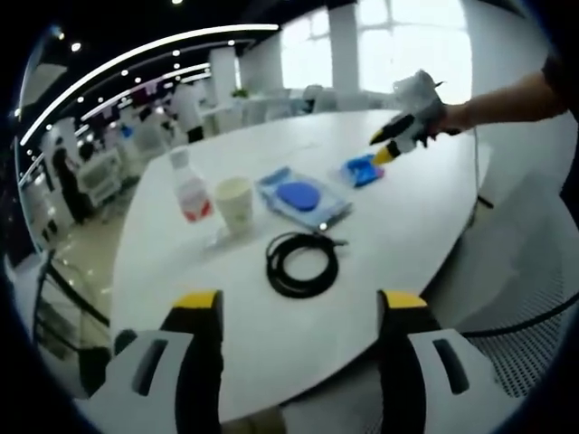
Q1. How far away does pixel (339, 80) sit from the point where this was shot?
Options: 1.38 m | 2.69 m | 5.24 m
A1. 2.69 m

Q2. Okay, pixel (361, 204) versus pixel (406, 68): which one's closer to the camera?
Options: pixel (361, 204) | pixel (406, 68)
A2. pixel (361, 204)

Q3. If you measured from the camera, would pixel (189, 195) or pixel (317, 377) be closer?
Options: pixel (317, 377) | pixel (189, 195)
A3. pixel (317, 377)

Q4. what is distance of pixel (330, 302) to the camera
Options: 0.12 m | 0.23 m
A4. 0.23 m

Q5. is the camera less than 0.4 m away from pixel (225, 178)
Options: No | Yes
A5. No

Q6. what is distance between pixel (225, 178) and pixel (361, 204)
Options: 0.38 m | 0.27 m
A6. 0.38 m

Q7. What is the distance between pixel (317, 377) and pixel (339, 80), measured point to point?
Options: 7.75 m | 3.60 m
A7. 3.60 m

